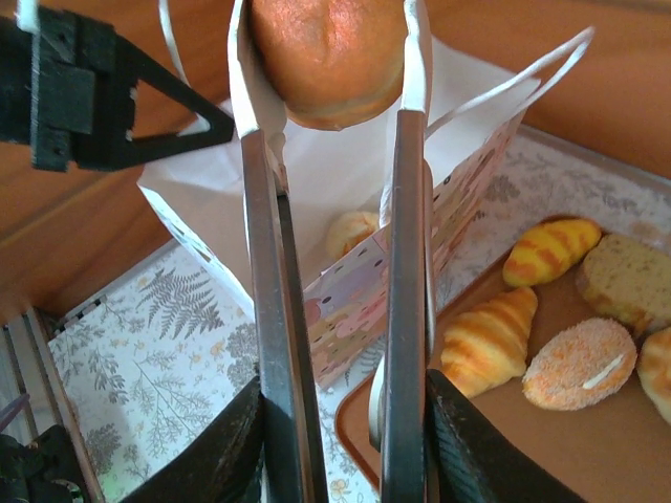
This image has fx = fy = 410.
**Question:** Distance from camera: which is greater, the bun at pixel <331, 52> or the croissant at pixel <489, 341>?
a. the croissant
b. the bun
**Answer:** a. the croissant

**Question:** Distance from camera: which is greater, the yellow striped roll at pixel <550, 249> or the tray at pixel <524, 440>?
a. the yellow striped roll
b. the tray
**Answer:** a. the yellow striped roll

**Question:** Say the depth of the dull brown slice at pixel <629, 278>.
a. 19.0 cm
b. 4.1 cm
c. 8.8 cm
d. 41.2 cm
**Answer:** d. 41.2 cm

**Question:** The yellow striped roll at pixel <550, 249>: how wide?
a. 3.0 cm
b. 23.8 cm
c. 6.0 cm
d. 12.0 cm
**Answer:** c. 6.0 cm

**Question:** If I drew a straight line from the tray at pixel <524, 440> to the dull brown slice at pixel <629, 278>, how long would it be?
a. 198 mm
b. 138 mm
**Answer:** a. 198 mm

